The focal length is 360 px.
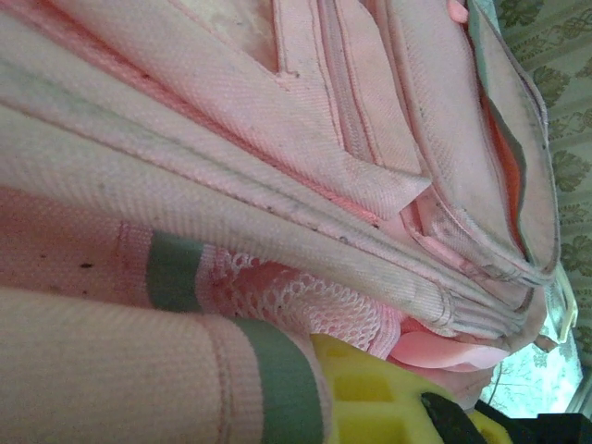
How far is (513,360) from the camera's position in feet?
1.348

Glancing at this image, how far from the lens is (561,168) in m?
0.582

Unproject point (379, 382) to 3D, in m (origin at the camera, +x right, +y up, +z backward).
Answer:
(0.016, -0.031, -0.071)

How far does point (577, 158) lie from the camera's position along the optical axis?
56.4cm

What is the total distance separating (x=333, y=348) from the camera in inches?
3.25

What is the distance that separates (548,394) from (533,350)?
0.211 ft

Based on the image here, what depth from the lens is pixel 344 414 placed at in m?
0.057

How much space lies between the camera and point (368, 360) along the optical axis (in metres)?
0.075

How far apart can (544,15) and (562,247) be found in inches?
14.84

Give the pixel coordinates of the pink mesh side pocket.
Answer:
(305,306)

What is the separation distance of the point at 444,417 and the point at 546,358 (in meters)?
0.534

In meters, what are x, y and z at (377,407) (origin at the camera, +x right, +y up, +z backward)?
(0.013, -0.031, -0.060)

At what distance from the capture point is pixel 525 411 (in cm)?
40.8

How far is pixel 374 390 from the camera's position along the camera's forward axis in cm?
7.0
